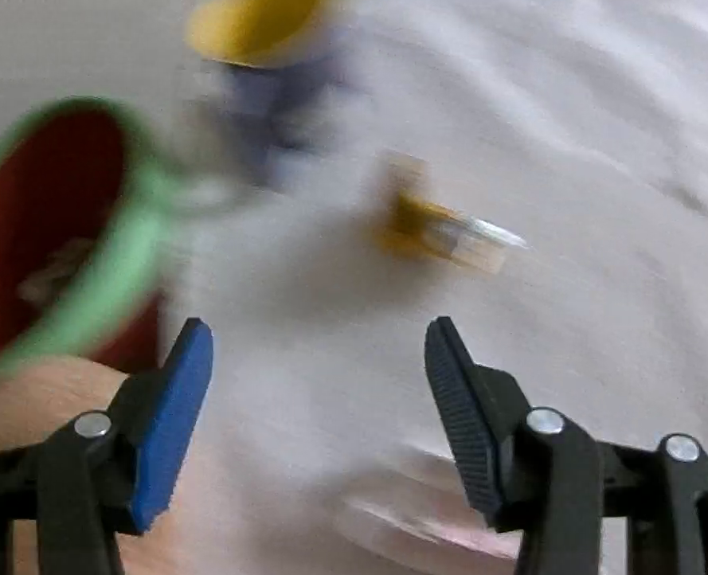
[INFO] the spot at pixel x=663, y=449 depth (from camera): 7.3cm
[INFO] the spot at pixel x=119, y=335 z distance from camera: 24.9cm
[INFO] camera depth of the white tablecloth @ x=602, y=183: 25.7cm
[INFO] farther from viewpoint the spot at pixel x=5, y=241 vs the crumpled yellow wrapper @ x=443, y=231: the spot at pixel x=5, y=241
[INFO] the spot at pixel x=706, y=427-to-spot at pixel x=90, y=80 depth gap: 24.6cm
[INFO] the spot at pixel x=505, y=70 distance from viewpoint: 29.6cm
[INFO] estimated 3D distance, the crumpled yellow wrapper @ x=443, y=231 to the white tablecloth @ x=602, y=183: 10.6cm
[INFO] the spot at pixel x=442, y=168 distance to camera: 27.7cm
